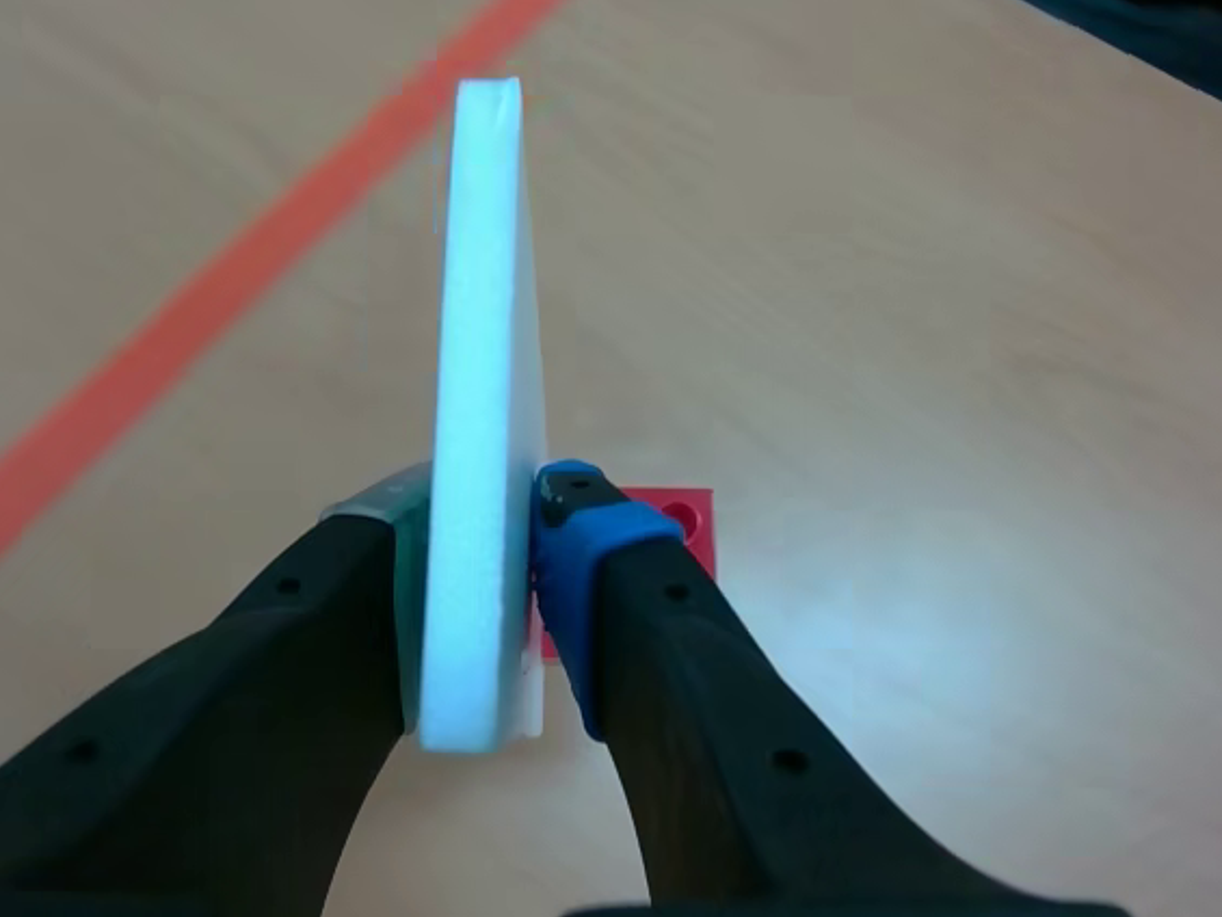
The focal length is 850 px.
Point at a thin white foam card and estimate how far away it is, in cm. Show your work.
Location: (479, 280)
Opposite edges: (478, 752), (489, 81)
Apparent size = sqrt((489 - 478)^2 + (752 - 81)^2) = 671 px
Actual size ≈ 7.8 cm
Depth = focal length * actual size / apparent size = 850 * 7.8 / 671 = 9.9 cm
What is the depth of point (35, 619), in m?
0.206
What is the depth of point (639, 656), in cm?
8.6
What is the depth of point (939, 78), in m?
0.332
